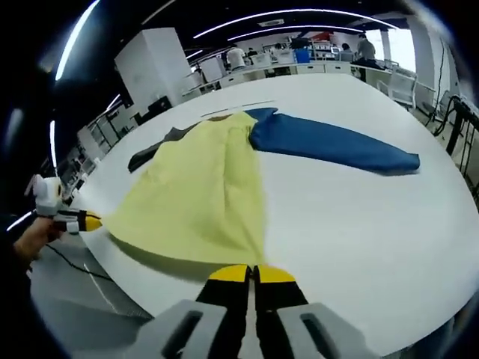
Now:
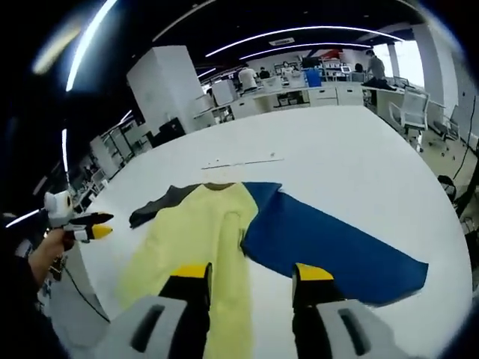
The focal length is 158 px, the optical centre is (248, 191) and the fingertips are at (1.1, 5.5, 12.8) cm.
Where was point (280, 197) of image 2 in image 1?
[277, 116]
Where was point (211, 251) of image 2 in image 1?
[218, 156]
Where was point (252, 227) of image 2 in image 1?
[256, 131]
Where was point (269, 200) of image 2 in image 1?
[268, 117]
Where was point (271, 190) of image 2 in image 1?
[268, 111]
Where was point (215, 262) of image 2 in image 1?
[224, 161]
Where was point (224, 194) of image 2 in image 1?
[226, 120]
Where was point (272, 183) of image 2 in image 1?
[268, 108]
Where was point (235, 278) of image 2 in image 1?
[244, 167]
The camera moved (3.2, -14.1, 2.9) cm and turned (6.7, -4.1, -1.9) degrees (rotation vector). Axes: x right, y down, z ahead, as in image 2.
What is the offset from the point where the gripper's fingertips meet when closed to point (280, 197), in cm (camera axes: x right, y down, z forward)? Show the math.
In image 1: (277, 116)
Lens distortion: too large to triangulate
Estimated depth ≈ 30.5 cm
Right of the camera = (x − centre x) × depth ÷ focal length = (280 − 248) × 30.5 ÷ 158 = 6.2 cm
Down from the camera = (y − centre y) × depth ÷ focal length = (197 − 191) × 30.5 ÷ 158 = 1.2 cm
From the fingertips = (right, down, depth) − fingertips = (6.2, 1.2, 30.5) − (1.1, 5.5, 12.8) = (5.1, -4.3, 17.7) cm
Between the fingers? no
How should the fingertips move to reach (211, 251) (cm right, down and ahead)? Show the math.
In image 1: (218, 156)
Lens distortion: too large to triangulate
Estimated depth ≈ 25.7 cm
Right of the camera ≈ -6.5 cm
Down from the camera ≈ 10.5 cm
From the fingertips = (right, down, depth) − fingertips = (-6.5, 10.5, 25.7) − (1.1, 5.5, 12.8) = (-7.6, 5.0, 12.9) cm
Between the fingers? no
